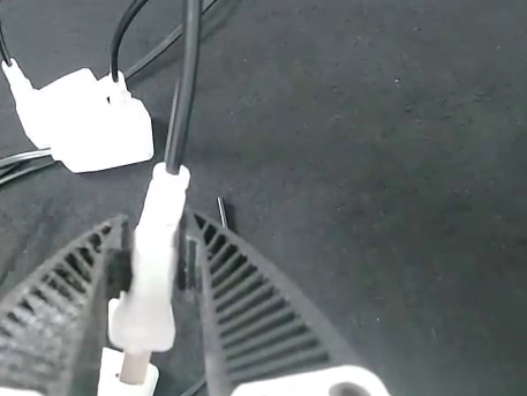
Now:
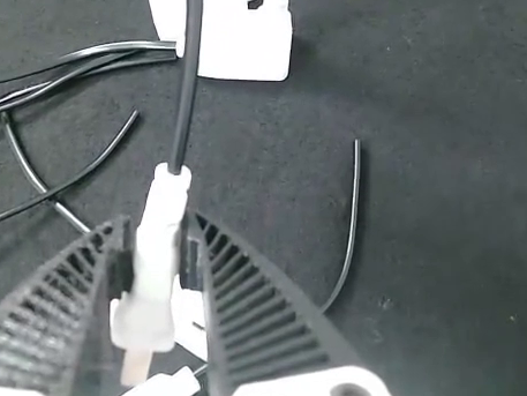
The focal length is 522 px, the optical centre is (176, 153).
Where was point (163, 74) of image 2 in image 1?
[46, 178]
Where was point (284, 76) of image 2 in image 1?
[150, 155]
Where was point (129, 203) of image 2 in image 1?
hidden
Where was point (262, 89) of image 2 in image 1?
[133, 171]
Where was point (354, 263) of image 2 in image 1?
hidden
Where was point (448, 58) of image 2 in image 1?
[278, 110]
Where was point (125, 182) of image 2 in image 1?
hidden
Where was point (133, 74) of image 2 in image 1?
[20, 185]
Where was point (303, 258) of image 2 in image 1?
[196, 315]
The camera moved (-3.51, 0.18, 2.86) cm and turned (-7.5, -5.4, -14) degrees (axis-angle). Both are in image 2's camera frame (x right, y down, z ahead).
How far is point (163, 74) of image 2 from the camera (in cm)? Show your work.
Same point in image 1: (46, 178)
Lens distortion: small
With the camera's turn undone = (46, 178) rotated by (7.5, 5.4, 14) degrees = (102, 84)
Parallax in x = 102 - 163 = -61 px
Pixels from centre = 102 - 176 = -74 px
Depth = (focal length · move right - pixels from centre · move ahead) / parallax = (522 · (-3.51) - (-74) · 2.86) / (-61) = (-1832.22 - (-211.64)) / (-61) = -1620.58 / (-61) = 26.6 cm
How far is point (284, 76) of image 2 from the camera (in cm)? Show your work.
Same point in image 1: (150, 155)
Lens distortion: small
With the camera's turn undone = (150, 155) rotated by (7.5, 5.4, 14) degrees = (207, 87)
Parallax in x = 207 - 284 = -77 px
Pixels from centre = 207 - 176 = 31 px
Depth = (focal length · move right - pixels from centre · move ahead) / parallax = (522 · (-3.51) - 31 · 2.86) / (-77) = (-1832.22 - 88.66) / (-77) = -1920.88 / (-77) = 24.9 cm
